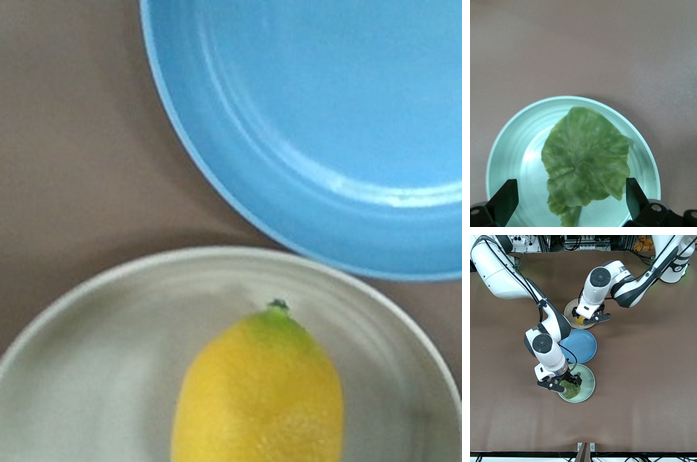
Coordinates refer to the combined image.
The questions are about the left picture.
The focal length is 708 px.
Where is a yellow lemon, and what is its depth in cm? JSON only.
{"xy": [257, 426], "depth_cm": 23.5}
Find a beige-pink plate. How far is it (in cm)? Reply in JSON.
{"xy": [77, 406], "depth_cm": 28.2}
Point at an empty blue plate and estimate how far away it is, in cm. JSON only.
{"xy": [441, 17], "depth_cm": 25.1}
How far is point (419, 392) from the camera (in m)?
0.287
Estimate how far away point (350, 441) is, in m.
0.303
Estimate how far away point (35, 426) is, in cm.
27.9
